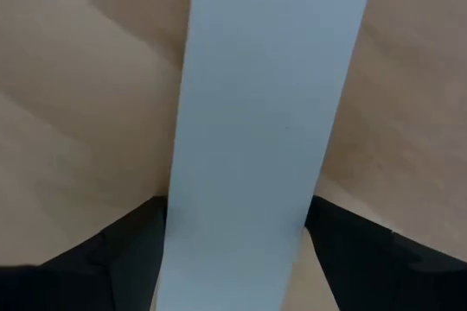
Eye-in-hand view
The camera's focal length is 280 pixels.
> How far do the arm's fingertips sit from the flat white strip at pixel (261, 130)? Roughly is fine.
Straight-line range from the fingertips to the flat white strip at pixel (261, 130): 3 centimeters.
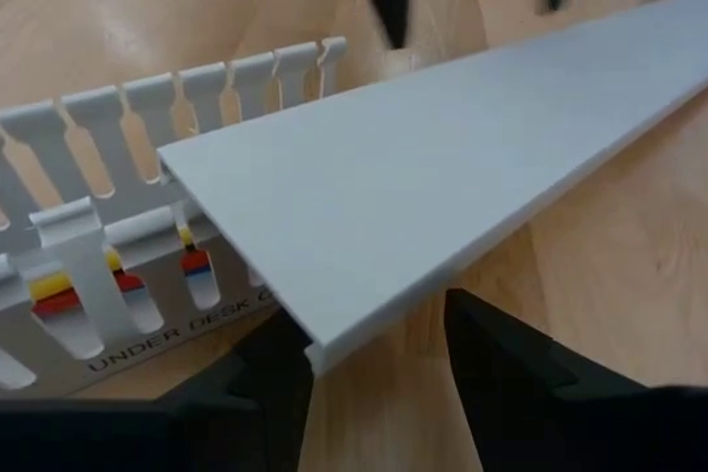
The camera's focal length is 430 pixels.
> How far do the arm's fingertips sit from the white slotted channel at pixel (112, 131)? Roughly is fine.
Straight-line range from the fingertips to the white slotted channel at pixel (112, 131): 9 centimeters.
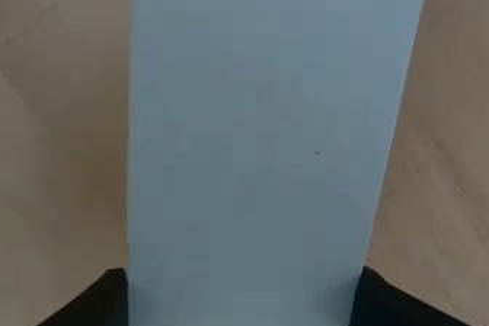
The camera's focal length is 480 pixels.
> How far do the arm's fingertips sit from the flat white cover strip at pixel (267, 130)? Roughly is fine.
Straight-line range from the fingertips to the flat white cover strip at pixel (267, 130): 4 centimeters.
